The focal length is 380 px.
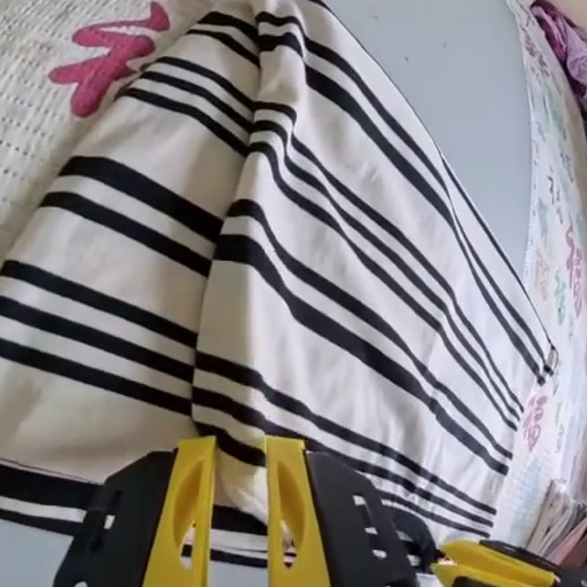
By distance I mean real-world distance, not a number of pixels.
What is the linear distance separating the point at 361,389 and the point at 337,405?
22 mm

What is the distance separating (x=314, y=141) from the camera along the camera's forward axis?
211 mm

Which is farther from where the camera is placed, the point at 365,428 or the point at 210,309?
the point at 365,428

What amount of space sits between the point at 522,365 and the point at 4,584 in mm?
503

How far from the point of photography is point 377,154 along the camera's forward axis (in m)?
0.236

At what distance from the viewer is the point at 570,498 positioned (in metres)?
0.601

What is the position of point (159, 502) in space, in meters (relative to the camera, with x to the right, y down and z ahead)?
(-0.033, 0.050, 0.078)

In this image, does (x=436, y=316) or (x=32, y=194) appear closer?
(x=32, y=194)

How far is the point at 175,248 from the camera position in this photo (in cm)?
16.3

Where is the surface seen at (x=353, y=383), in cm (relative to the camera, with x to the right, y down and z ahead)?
(3.5, 5.0, 21.4)

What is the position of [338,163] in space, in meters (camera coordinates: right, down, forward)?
(0.027, -0.076, 0.221)

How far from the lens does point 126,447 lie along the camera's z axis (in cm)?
13.8

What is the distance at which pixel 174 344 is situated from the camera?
15.8 centimetres

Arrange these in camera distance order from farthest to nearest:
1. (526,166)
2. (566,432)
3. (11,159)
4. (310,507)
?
1. (566,432)
2. (526,166)
3. (11,159)
4. (310,507)

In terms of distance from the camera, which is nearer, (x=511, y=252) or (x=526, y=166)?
(x=511, y=252)

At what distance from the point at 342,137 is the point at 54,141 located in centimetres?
15.0

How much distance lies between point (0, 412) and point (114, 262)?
0.076 metres

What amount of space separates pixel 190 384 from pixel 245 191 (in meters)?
0.091

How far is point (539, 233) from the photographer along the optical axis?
0.539m

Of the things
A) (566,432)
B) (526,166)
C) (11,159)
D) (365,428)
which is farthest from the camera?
(566,432)

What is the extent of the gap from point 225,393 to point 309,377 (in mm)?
53

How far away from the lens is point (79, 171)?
143mm

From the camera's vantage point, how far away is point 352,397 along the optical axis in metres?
0.213
